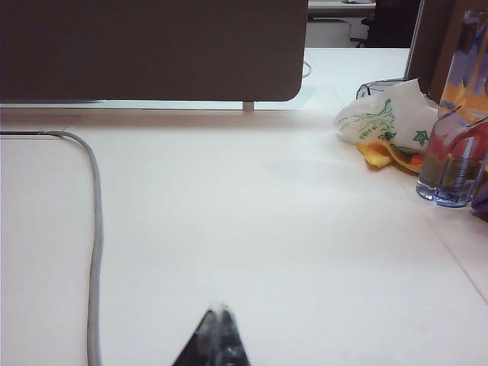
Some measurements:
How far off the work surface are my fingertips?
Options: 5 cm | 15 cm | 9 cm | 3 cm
15 cm

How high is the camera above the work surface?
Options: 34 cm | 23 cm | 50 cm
23 cm

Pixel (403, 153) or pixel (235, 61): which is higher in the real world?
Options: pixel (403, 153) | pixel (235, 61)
pixel (235, 61)

